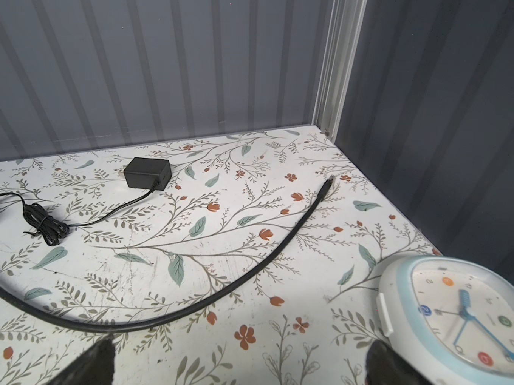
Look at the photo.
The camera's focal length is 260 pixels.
With y growing downward, would a filter keeping objects whose y is greater than the y of the plug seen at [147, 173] keep the clock? -> yes
Suppose one were moved onto the camera's line of sight to the other, both keeping their distances. Which of the clock or the plug would be blocked? -> the plug
If this photo were flipped top-to-bottom, would the clock appear to the left or right of the plug? -> right
Suppose you skip the plug except when it is farther from the camera than the clock. Do you skip the plug? -> no
If x runs from the photo's left edge rightward, is the plug's x minus the clock's x negative? -> yes
